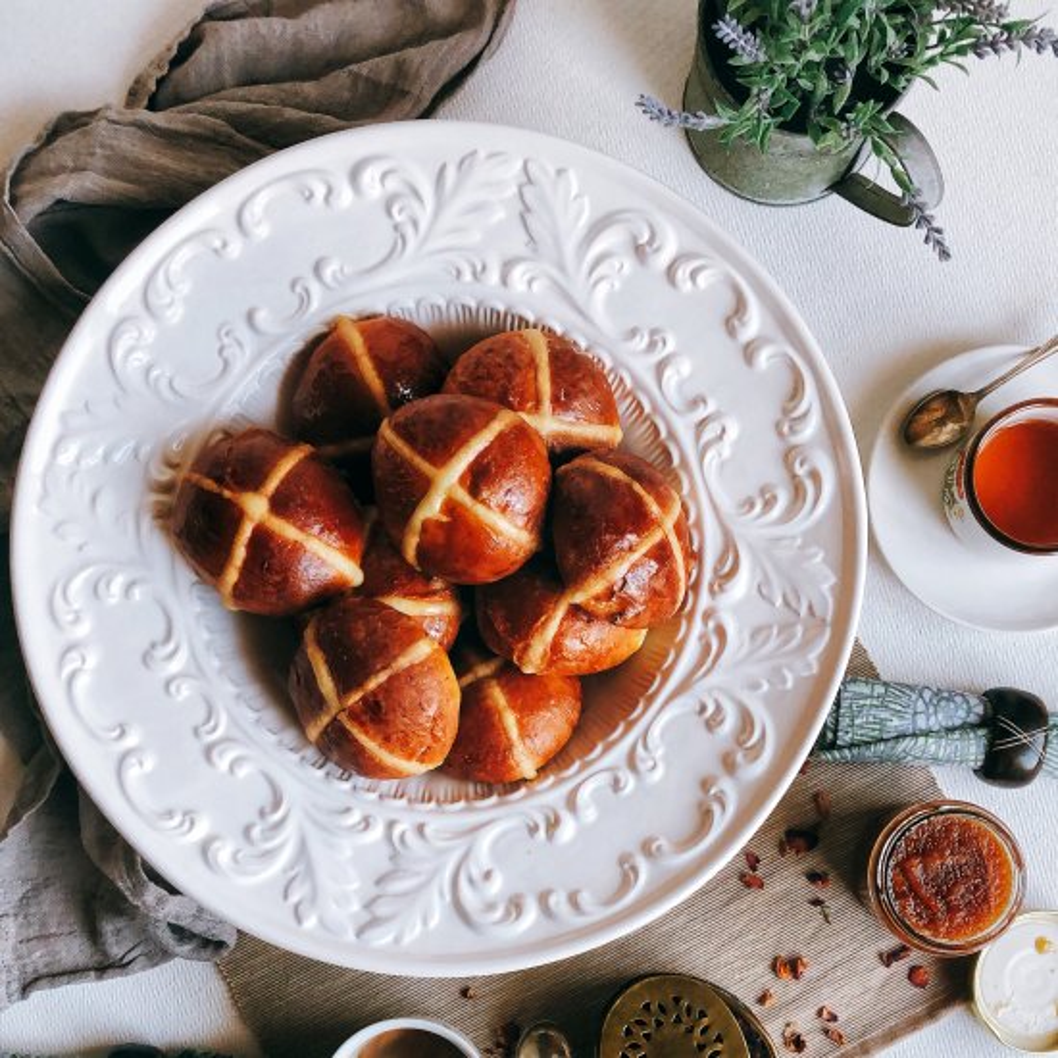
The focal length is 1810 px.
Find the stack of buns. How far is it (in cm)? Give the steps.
Pixel: (443, 543)
Edge pixels: (201, 454), (654, 624)
Apparent span = sqrt((654 - 201)^2 + (624 - 454)^2) = 484 px
Actual span ≈ 19.5 cm
Depth = focal length * actual span / apparent span = 1810 * 19.5 / 484 = 72.9 cm
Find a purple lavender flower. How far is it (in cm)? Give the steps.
Pixel: (678, 116)
Edge pixels: (635, 104), (726, 124)
Apparent span = sqrt((726 - 635)^2 + (124 - 104)^2) = 93 px
Actual span ≈ 3.7 cm
Depth = focal length * actual span / apparent span = 1810 * 3.7 / 93 = 72.0 cm
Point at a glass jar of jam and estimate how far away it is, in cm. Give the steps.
Pixel: (945, 878)
Edge pixels: (874, 843), (1018, 908)
Apparent span = sqrt((1018 - 874)^2 + (908 - 843)^2) = 158 px
Actual span ≈ 7.5 cm
Depth = focal length * actual span / apparent span = 1810 * 7.5 / 158 = 85.9 cm
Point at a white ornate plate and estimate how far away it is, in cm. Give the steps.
Pixel: (222, 670)
Edge pixels: (227, 912), (649, 185)
Apparent span = sqrt((649 - 227)^2 + (912 - 185)^2) = 841 px
Actual span ≈ 34.8 cm
Depth = focal length * actual span / apparent span = 1810 * 34.8 / 841 = 74.9 cm
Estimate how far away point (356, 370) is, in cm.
74.0
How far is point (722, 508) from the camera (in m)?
0.757
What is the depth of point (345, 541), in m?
0.734
